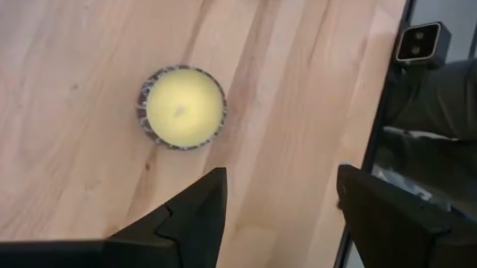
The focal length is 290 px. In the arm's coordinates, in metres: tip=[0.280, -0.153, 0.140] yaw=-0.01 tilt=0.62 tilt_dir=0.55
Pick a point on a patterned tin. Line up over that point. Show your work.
Patterned tin: pixel (181, 107)
Spot straight below the gripper: (185, 148)
Gap right in the image ≈ -0.001 m
Gap up in the image ≈ 0.029 m
Image right, in the arm's axes = (cos(yaw), sin(yaw)) = (cos(-0.01), sin(-0.01)) = (1.000, -0.010)
Image up, in the arm's axes = (-sin(yaw), cos(yaw)) = (0.010, 1.000)
Move = gap right · image right + gap up · image up = -0.001 · (1.000, -0.010) + 0.029 · (0.010, 1.000) = (-0.001, 0.029) m
Goal = tip + move = (0.280, -0.153) + (-0.001, 0.029) = (0.279, -0.124) m
Distance to move = √((-0.001)² + 0.029²) = 0.029 m
Lined up to begin with (within 0.02 m)? 0.029 ≥ 0.02, so no
